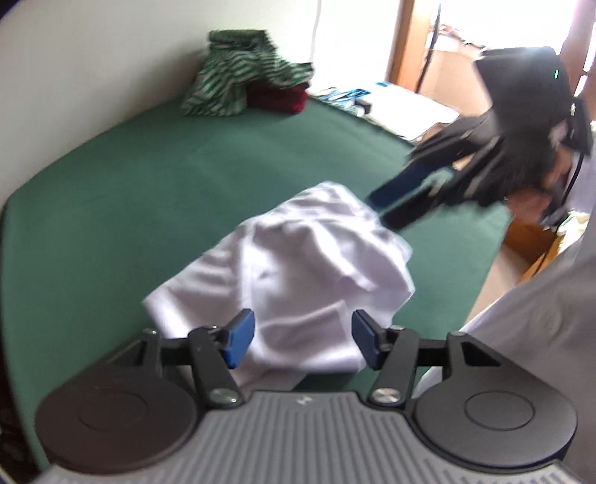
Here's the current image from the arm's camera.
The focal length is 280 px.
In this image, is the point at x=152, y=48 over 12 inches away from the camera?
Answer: yes
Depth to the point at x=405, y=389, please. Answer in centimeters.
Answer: 6.0 centimeters
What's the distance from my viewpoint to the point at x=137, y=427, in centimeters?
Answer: 4.3 centimeters
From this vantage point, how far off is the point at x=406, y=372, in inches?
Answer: 2.7 inches
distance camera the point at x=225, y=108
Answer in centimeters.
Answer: 53.9 centimeters
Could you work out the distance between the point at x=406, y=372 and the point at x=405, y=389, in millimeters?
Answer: 9 millimeters
